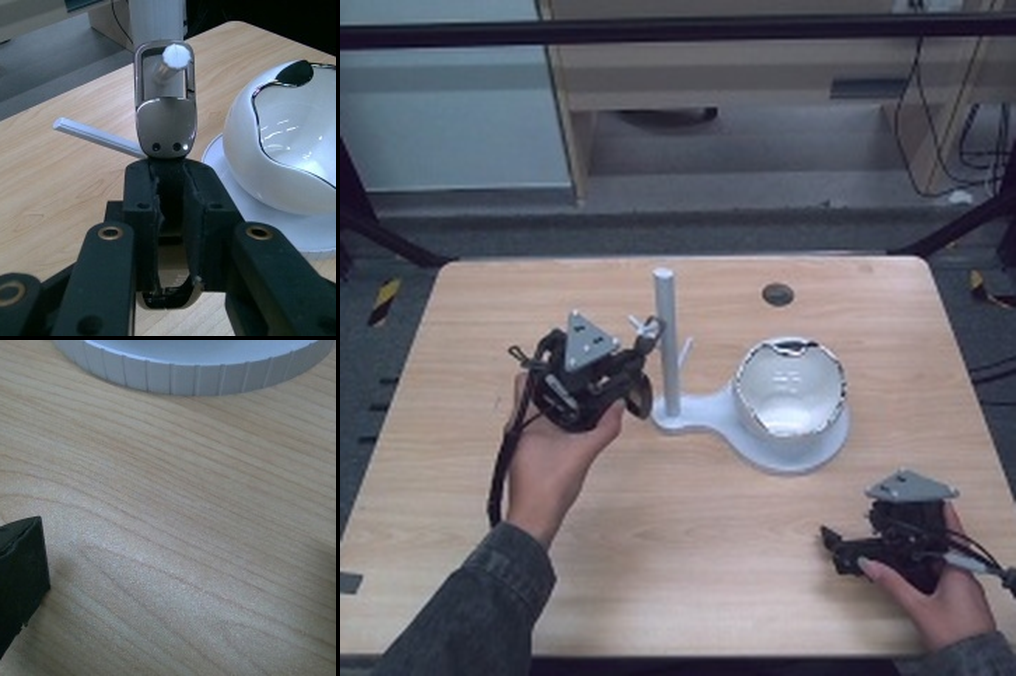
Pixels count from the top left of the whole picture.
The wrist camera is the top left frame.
How far is the metal clasp at pixel (164, 105) from where the picture was taken?
4.3 in
What's the camera's distance to the surface at (207, 177)?
4.1 in
Tell me the distance between the camera and the surface at (10, 41).
75.0 in
how far is the metal clasp at pixel (164, 105) from the surface at (70, 171) in real life
10.2 in
